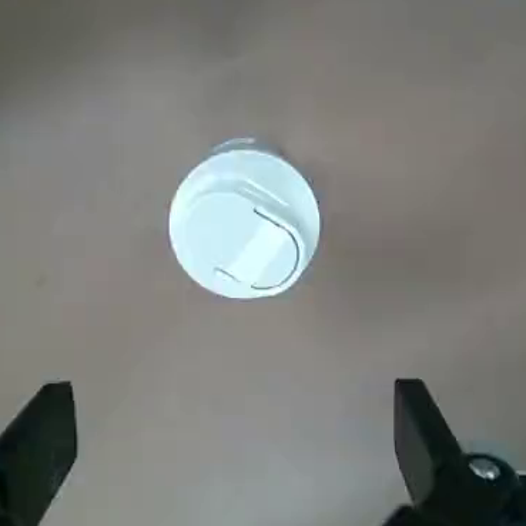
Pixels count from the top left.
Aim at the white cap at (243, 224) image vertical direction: up
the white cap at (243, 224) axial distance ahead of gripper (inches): 1.4
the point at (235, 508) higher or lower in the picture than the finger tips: lower
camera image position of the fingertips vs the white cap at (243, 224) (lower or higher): lower
